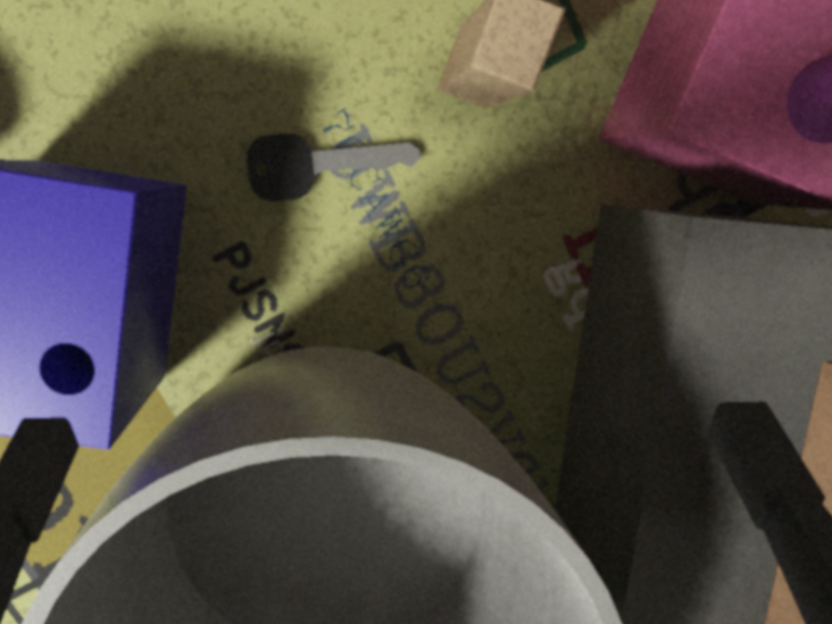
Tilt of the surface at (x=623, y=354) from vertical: 0°
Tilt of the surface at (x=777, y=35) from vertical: 90°
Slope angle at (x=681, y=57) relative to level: 90°
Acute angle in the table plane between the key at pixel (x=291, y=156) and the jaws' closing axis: 4°
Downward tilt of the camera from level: 77°
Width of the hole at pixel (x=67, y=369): 1.3 centimeters
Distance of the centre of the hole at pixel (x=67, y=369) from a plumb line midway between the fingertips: 7.2 centimeters
